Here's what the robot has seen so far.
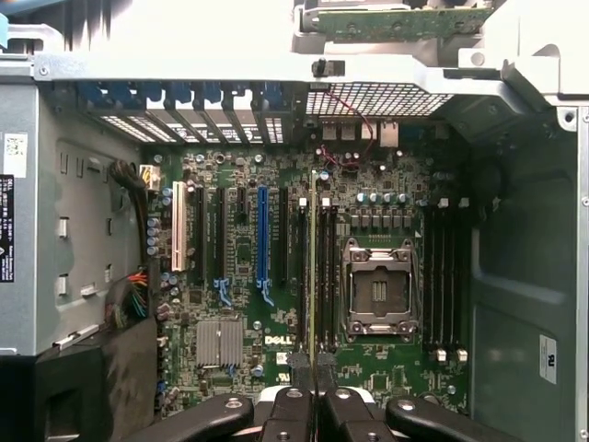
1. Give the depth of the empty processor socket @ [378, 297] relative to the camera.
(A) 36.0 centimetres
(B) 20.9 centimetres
(A) 36.0 centimetres
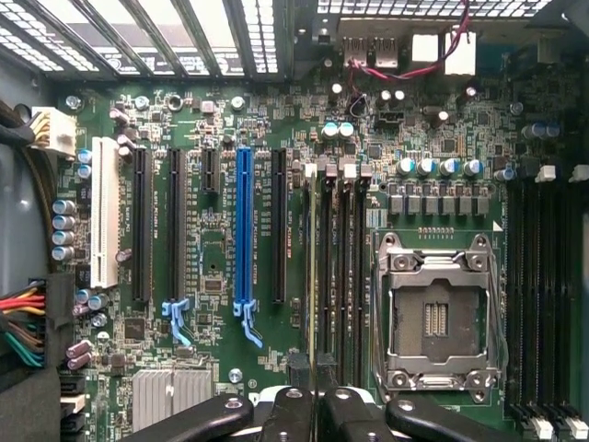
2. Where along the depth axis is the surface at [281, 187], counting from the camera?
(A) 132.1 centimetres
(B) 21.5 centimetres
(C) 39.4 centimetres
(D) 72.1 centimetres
(B) 21.5 centimetres
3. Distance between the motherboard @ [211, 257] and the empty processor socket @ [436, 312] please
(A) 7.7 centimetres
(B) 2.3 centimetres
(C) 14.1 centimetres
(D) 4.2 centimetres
(C) 14.1 centimetres
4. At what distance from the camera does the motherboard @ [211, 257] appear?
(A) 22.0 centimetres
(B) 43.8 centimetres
(A) 22.0 centimetres
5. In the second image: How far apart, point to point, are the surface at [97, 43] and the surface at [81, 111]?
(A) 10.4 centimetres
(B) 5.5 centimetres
(B) 5.5 centimetres
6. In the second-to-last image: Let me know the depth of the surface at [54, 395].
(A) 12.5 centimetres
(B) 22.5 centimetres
(B) 22.5 centimetres
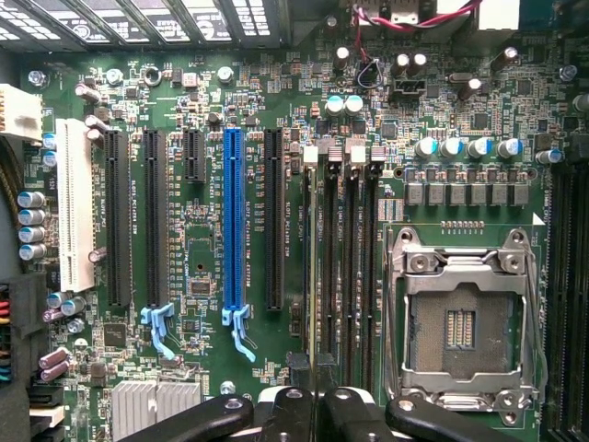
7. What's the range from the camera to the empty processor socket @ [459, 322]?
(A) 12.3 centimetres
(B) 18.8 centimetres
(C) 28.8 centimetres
(B) 18.8 centimetres
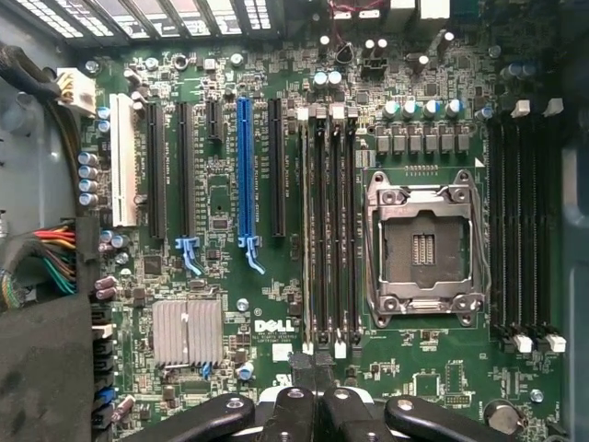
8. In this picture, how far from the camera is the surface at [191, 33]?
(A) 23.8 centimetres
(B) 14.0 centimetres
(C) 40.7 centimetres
(A) 23.8 centimetres
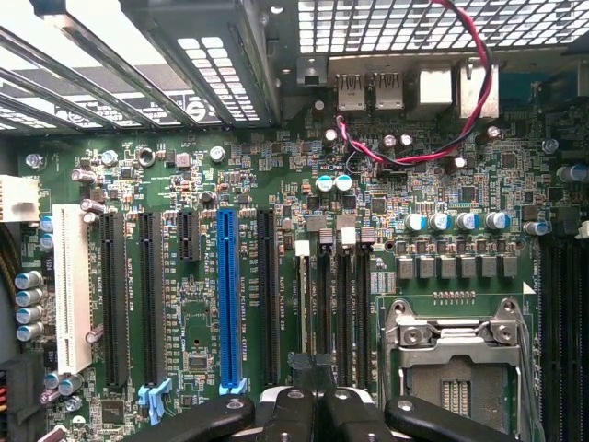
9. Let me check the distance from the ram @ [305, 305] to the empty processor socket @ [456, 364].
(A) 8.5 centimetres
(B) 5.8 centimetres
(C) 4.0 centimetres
(A) 8.5 centimetres
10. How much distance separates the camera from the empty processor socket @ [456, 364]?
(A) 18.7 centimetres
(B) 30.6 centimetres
(A) 18.7 centimetres
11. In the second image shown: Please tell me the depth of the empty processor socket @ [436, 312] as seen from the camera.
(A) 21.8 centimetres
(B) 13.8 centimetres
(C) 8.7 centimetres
(A) 21.8 centimetres
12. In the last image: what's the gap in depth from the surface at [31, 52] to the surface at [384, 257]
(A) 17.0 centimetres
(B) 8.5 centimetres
(B) 8.5 centimetres
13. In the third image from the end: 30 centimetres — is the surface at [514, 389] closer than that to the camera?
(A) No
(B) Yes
(B) Yes
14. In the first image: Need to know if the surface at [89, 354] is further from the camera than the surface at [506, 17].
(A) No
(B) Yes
(A) No
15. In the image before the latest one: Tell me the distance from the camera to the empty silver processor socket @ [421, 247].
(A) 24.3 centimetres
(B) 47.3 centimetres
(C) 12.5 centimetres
(A) 24.3 centimetres
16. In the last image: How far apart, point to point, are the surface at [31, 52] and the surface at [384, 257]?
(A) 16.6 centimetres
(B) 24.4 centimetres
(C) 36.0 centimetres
(A) 16.6 centimetres
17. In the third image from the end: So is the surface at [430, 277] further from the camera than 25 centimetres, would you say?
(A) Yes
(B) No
(B) No
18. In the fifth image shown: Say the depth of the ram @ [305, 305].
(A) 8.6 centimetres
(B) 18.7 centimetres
(B) 18.7 centimetres
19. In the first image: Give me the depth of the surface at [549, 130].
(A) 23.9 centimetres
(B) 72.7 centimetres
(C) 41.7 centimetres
(A) 23.9 centimetres
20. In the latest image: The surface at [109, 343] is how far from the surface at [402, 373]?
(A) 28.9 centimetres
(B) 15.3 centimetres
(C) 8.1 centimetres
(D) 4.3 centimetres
(B) 15.3 centimetres
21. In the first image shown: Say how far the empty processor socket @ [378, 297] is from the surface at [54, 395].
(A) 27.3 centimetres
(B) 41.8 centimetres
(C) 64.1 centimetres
(A) 27.3 centimetres
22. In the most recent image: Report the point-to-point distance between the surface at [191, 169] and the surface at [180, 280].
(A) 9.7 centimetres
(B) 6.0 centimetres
(B) 6.0 centimetres
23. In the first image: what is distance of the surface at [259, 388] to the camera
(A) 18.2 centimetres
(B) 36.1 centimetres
(B) 36.1 centimetres
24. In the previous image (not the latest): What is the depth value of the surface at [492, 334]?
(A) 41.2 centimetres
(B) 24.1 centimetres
(B) 24.1 centimetres
